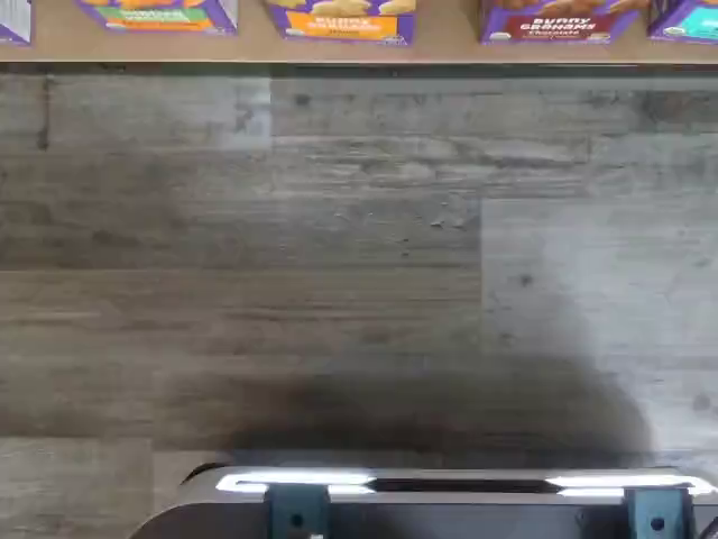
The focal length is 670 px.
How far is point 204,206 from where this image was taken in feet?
2.62

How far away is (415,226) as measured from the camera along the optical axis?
793mm

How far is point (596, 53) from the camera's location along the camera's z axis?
28.21 inches

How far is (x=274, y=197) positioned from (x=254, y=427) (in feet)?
0.89

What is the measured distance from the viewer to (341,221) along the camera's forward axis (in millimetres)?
795

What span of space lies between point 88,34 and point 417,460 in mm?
597

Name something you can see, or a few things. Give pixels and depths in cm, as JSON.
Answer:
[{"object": "purple box", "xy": [558, 23], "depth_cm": 65.3}, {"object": "yellow-labelled carton", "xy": [342, 20], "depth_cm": 65.2}, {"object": "bottom shelf", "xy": [449, 51], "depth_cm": 72.3}]

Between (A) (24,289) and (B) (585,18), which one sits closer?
(B) (585,18)

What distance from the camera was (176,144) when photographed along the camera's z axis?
0.80 meters

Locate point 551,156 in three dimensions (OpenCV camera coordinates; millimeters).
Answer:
(212, -145, 788)

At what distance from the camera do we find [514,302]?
791 millimetres

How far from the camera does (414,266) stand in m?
0.79

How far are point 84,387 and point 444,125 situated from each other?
1.720 feet

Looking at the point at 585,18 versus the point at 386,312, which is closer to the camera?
the point at 585,18

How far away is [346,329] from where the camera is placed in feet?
2.61

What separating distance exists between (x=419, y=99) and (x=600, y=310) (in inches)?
12.76

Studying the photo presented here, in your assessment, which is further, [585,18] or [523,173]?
[523,173]

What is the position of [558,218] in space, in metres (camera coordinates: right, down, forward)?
(0.221, -0.074, 0.789)
